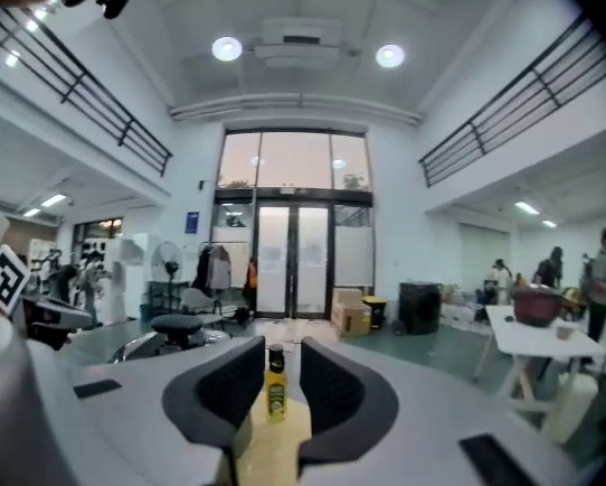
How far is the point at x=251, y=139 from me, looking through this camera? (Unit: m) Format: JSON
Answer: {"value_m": 3.743}
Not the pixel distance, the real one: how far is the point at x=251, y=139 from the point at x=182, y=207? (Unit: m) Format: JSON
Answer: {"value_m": 2.333}
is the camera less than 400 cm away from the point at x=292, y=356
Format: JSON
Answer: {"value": true}
